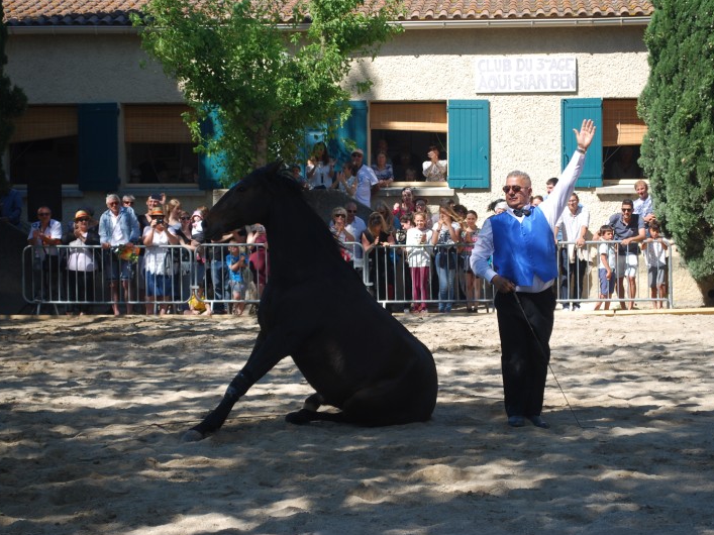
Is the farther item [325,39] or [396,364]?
[325,39]

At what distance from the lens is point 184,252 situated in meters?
16.8

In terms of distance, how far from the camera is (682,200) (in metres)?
16.9

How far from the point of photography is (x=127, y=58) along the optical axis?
72.1 ft

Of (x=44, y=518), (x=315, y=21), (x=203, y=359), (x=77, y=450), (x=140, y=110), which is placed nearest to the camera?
(x=44, y=518)

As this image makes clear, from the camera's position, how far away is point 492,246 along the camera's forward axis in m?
8.39

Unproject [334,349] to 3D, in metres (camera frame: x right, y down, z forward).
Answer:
(-0.15, 0.56, 8.04)

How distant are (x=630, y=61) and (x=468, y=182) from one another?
11.8 ft

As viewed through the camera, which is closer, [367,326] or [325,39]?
[367,326]

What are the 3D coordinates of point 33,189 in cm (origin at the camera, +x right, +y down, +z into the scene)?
(-562, -136, 2048)

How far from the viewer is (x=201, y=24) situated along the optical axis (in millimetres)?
17594

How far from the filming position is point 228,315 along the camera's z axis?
16.2 m

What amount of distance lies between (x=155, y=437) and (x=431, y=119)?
14.5 m

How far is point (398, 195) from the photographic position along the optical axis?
68.6 feet

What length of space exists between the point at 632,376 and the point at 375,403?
362cm

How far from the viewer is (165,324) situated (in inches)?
606

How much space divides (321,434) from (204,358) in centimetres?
441

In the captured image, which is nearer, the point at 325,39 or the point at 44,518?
the point at 44,518

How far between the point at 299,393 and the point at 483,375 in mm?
1950

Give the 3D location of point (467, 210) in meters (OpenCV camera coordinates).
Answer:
(1.78, -0.92, 19.03)

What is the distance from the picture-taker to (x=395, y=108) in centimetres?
2169

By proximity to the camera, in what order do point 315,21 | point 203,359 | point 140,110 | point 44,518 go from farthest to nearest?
point 140,110 > point 315,21 > point 203,359 > point 44,518

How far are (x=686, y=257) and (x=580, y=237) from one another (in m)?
1.59
